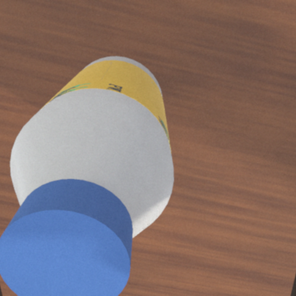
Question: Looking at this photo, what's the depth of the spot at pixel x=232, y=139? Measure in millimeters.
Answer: Depth: 202 millimeters.

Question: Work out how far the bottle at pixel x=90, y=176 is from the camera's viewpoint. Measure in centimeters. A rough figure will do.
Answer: Estimated at 8 centimeters.

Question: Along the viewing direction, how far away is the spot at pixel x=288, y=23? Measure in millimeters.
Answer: It's about 174 millimeters away.

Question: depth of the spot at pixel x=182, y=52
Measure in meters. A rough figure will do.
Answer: The camera is 0.18 meters from the spot at pixel x=182, y=52.

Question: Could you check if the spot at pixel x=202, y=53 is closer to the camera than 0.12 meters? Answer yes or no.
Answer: No.

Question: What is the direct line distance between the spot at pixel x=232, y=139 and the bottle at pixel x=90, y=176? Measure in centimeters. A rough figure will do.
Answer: Best guess: 14 centimeters.

